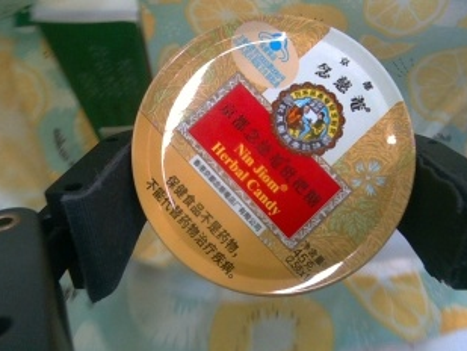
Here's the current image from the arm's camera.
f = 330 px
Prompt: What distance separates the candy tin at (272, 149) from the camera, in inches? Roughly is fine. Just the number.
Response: 3

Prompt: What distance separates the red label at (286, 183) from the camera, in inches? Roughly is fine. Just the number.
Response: 3

